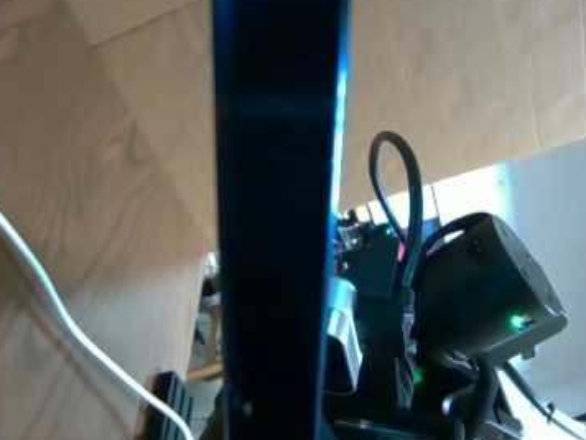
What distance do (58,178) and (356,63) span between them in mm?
441

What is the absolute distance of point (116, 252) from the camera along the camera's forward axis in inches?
26.24

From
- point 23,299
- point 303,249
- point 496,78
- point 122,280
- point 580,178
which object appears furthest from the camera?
point 580,178

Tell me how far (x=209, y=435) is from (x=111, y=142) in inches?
28.77

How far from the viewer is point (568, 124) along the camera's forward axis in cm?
84.0

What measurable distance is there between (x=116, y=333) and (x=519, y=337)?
18.98 inches

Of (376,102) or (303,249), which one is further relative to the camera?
(376,102)

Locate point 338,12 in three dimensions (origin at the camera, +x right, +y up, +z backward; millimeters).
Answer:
(4, 17, -46)

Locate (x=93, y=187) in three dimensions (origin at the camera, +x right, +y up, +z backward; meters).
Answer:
(-0.252, 0.041, -0.665)

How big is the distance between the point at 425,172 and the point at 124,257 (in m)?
0.496

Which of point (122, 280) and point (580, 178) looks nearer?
point (122, 280)

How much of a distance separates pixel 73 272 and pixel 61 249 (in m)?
0.028

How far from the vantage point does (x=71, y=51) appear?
725mm

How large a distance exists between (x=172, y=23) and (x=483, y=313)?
67.1 centimetres

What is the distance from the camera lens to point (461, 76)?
0.797 m

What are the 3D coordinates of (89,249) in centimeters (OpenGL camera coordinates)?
(-23.7, -3.5, -61.2)

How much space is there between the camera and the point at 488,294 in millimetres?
244

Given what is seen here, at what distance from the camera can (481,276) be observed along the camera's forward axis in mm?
247

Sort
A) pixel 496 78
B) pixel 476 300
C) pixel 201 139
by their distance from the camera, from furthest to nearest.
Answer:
1. pixel 201 139
2. pixel 496 78
3. pixel 476 300

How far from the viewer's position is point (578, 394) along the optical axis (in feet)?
15.547

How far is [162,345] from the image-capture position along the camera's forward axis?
70.2 cm

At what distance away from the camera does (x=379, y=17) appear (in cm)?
74.9
